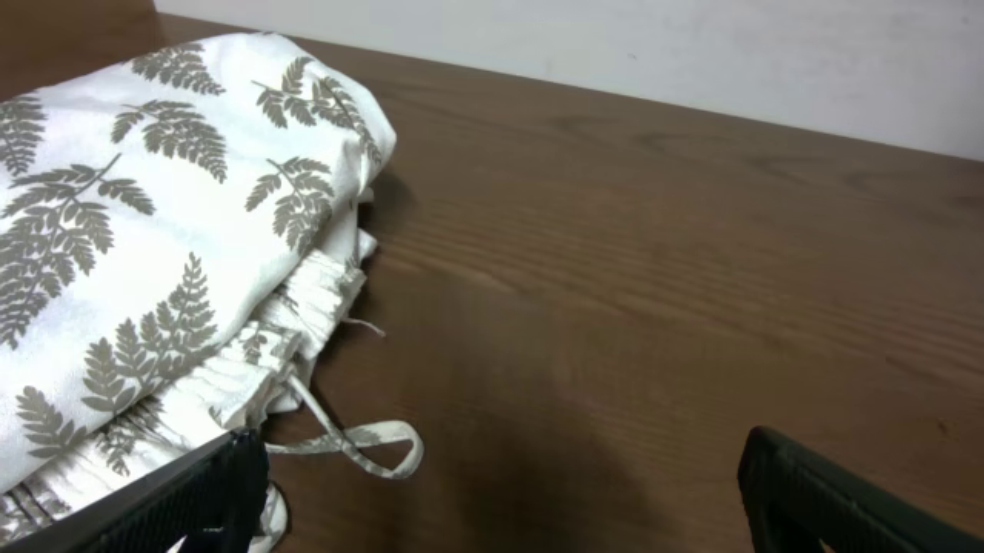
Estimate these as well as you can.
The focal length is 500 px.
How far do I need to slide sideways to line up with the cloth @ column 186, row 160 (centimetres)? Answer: Roughly 15.1 cm left.
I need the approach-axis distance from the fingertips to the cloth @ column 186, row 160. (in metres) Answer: About 0.171 m.
